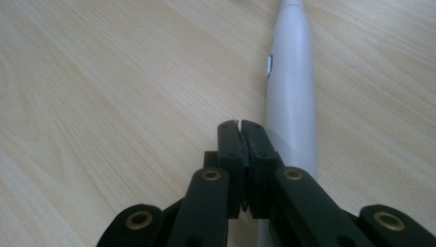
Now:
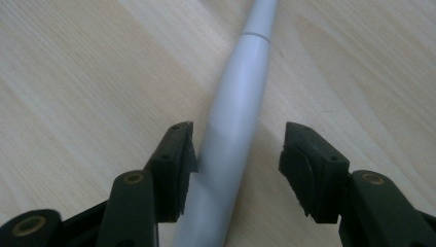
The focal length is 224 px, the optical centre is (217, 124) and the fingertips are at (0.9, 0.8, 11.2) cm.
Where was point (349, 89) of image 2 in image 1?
[367, 50]
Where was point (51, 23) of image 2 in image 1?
[118, 23]
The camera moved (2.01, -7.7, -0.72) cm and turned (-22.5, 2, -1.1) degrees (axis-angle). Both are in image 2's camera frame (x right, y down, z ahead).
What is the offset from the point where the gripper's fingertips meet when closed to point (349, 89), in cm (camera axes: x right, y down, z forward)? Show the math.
Match in image 1: (367, 50)
Lens distortion: small
Without the rotation = (367, 50) rotated by (22.5, -2, 1.1) degrees = (393, -61)
Disparity in y = -61 − 89 = -150 px
Pixels from centre = -61 − 124 = -185 px
Depth = (focal length × move down − pixels from centre × move ahead) / disparity = (224 × (-7.7) − (-185) × (-0.72)) / (-150) = (-1724.8 − 133.2) / (-150) = -1858 / (-150) = 12.4 cm
Right of the camera = (x − centre x) × depth / focal length = (349 − 217) × 12.4 / 224 = 7.3 cm
Down from the camera = (y − centre y) × depth / focal length = (89 − 124) × 12.4 / 224 = -1.9 cm
Offset = (right, down, depth) − fingertips = (7.3, -1.9, 12.4) − (0.9, 0.8, 11.2) = (6.4, -2.7, 1.2) cm
Would closing now pinch that exact spot? no
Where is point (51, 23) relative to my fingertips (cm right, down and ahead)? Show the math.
Match in image 1: (118, 23)
Lens distortion: small
Without the rotation = (118, 23) rotated by (22.5, -2, 1.1) degrees = (77, -121)
Disparity in y = -121 − 23 = -144 px
Pixels from centre = -121 − 124 = -245 px
Depth = (focal length × move down − pixels from centre × move ahead) / disparity = (224 × (-7.7) − (-245) × (-0.72)) / (-144) = (-1724.8 − 176.4) / (-144) = -1901.2 / (-144) = 13.2 cm
Right of the camera = (x − centre x) × depth / focal length = (51 − 217) × 13.2 / 224 = -9.8 cm
Down from the camera = (y − centre y) × depth / focal length = (23 − 124) × 13.2 / 224 = -6.0 cm
Offset = (right, down, depth) − fingertips = (-9.8, -6.0, 13.2) − (0.9, 0.8, 11.2) = (-10.7, -6.8, 2.0) cm
Would closing now pinch that exact spot? no
